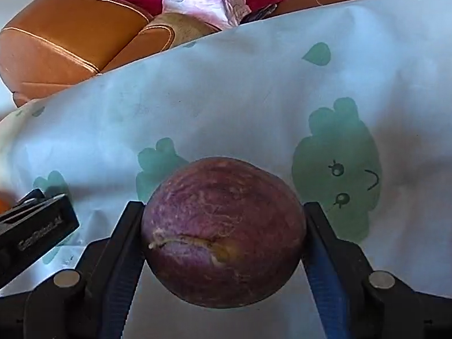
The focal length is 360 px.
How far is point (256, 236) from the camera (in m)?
0.090
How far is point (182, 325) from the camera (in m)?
0.144
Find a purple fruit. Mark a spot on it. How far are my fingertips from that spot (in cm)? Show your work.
Where the fingertips would meet: at (223, 216), depth ≈ 12.9 cm
Purple fruit: at (222, 231), depth ≈ 8.9 cm
Forward = object depth - fingertip depth = 8.9 - 12.9 = -4.0 cm
Right of the fingertips ≈ -0.1 cm
Down from the fingertips ≈ -0.7 cm
Straight-line distance = sqrt(forward^2 + right^2 + down^2) = sqrt((-4.0)^2 + (-0.1)^2 + (-0.7)^2) = 4.1 cm
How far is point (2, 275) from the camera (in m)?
0.116
